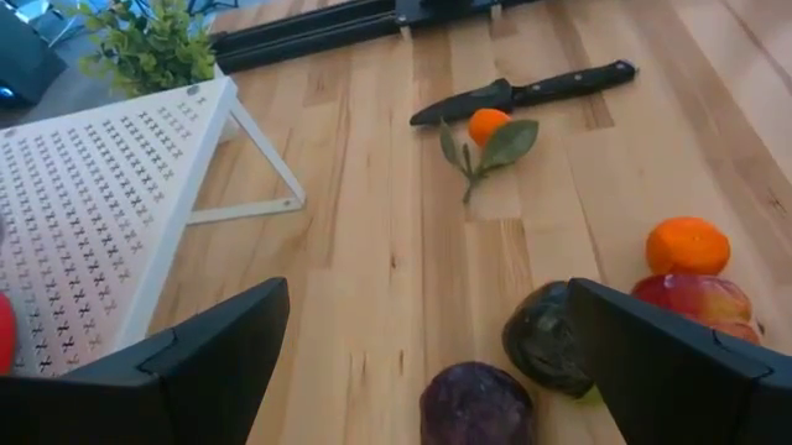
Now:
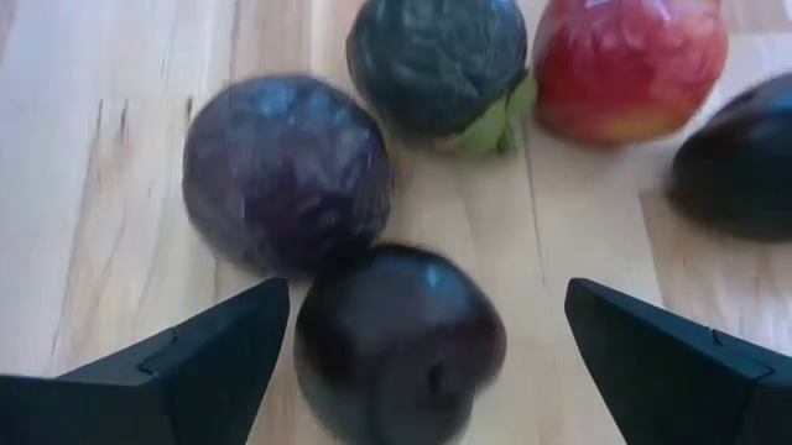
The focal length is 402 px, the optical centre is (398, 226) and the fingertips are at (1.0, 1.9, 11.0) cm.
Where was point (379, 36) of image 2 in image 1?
[523, 343]
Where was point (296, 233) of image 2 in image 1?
out of view
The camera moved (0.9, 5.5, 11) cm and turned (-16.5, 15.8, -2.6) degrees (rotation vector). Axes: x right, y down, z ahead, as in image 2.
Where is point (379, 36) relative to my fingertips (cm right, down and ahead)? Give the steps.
Same point in image 1: (523, 343)
Lens distortion: small
Without the rotation = (523, 343) rotated by (16.5, -15.8, 2.6) degrees = (403, 224)
Parallax in y = 224 - 36 = 188 px
Pixels from centre = 224 - 226 = -2 px
Depth = (focal length × move down - pixels from centre × move ahead) / parallax = (402 × 5.5 - (-2) × 11) / 188 = (2211 - (-22)) / 188 = 2233 / 188 = 11.9 cm
Right of the camera = (x - centre x) × depth / focal length = (379 - 398) × 11.9 / 402 = -0.6 cm
Down from the camera = (y - centre y) × depth / focal length = (36 - 226) × 11.9 / 402 = -5.6 cm
Offset = (right, down, depth) - fingertips = (-0.6, -5.6, 11.9) - (1.0, 1.9, 11.0) = (-1.6, -7.5, 0.9) cm
Would closing now pinch that exact spot? no
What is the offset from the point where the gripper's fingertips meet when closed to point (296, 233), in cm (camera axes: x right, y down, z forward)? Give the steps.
Same point in image 1: out of view, so can't triangulate
Estimated depth ≈ 10.4 cm
Right of the camera = (x - centre x) × depth / focal length = (296 - 398) × 10.4 / 402 = -2.6 cm
Down from the camera = (y - centre y) × depth / focal length = (233 - 226) × 10.4 / 402 = 0.2 cm
Offset = (right, down, depth) - fingertips = (-2.6, 0.2, 10.4) - (1.0, 1.9, 11.0) = (-3.6, -1.7, -0.6) cm
Would closing now pinch that exact spot? no
